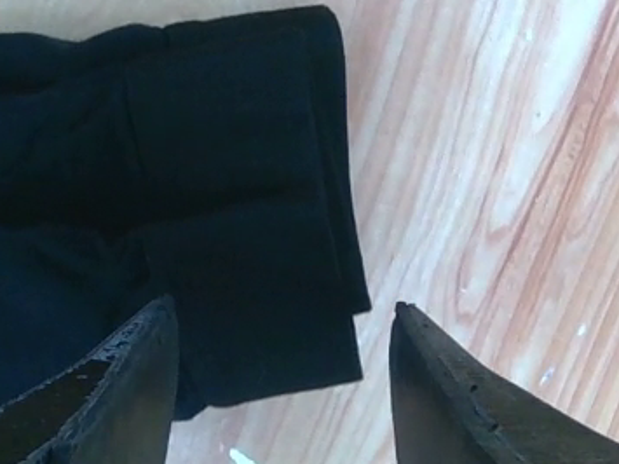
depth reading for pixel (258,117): 16.2 centimetres
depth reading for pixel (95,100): 15.7 centimetres
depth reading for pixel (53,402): 9.3 centimetres
